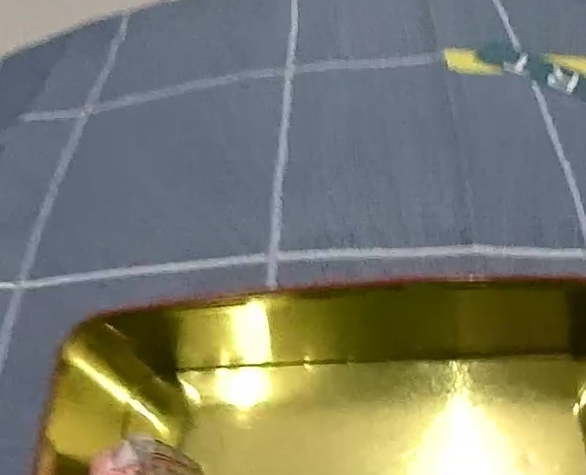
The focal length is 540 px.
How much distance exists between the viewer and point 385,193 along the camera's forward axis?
0.221m

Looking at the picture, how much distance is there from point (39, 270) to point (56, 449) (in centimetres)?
12.8

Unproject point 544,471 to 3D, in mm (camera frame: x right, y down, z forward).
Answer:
(78, 67, 142)

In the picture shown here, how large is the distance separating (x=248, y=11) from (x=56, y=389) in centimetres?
28.1

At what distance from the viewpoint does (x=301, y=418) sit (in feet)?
0.552

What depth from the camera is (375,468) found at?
0.504ft

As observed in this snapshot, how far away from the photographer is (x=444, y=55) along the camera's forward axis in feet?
0.895

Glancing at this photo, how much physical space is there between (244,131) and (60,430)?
0.170 metres

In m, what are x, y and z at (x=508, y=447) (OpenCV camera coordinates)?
(0.068, 0.061, 0.149)

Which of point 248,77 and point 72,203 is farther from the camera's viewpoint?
point 248,77

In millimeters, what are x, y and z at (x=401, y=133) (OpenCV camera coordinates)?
(48, -49, 241)

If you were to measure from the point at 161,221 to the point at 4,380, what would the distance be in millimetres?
98

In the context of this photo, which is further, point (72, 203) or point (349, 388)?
point (72, 203)

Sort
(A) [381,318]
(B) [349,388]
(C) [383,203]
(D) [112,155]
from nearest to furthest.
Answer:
(A) [381,318] → (B) [349,388] → (C) [383,203] → (D) [112,155]

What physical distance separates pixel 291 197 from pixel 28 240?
13.4 centimetres

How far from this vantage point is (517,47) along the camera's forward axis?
0.887 ft

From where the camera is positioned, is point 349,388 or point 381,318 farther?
point 349,388

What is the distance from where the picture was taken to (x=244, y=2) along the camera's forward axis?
1.146 ft

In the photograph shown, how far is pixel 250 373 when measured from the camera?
0.181 m

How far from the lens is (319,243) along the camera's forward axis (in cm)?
21.2

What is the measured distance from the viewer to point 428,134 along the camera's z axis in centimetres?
23.8

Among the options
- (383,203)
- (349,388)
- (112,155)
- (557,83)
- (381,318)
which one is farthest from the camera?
(112,155)

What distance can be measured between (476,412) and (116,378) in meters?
0.116
